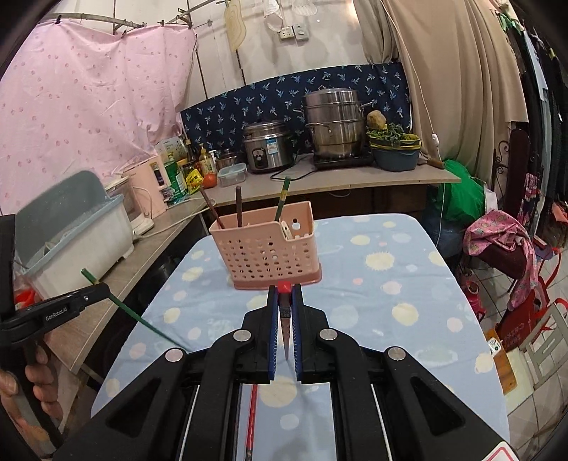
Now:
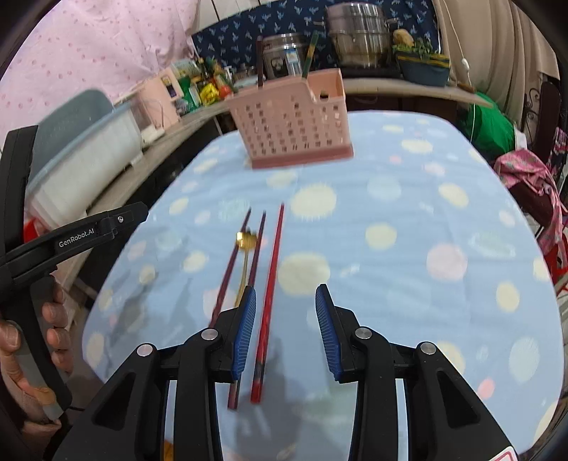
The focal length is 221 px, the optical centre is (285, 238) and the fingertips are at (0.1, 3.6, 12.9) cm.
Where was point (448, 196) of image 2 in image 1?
[400, 317]
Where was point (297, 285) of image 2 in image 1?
[274, 401]
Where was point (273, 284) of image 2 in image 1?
[255, 398]
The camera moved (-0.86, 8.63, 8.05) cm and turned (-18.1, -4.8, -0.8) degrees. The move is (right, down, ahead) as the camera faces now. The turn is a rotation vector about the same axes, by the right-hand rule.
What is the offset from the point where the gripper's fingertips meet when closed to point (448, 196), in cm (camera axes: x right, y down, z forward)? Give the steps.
Match in image 1: (400, 317)
Lens distortion: too large to triangulate
Depth ≈ 23.2 cm
Right of the camera ≈ 21.8 cm
Down from the camera ≈ -5.6 cm
Offset = (right, down, depth) − fingertips = (21.8, -5.6, 23.2) − (0.1, 3.6, 12.9) = (21.7, -9.2, 10.3) cm
Is that point where the fingertips would close? no
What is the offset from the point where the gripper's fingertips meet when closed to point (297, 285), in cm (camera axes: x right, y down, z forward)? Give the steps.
Match in image 1: (274, 401)
Lens distortion: too large to triangulate
Depth ≈ 21.6 cm
Right of the camera = (x − centre x) × depth ÷ focal length = (297 − 285) × 21.6 ÷ 221 = 1.2 cm
Down from the camera = (y − centre y) × depth ÷ focal length = (285 − 238) × 21.6 ÷ 221 = 4.6 cm
Offset = (right, down, depth) − fingertips = (1.2, 4.6, 21.6) − (0.1, 3.6, 12.9) = (1.1, 1.0, 8.7) cm
Is that point where the fingertips would close? no
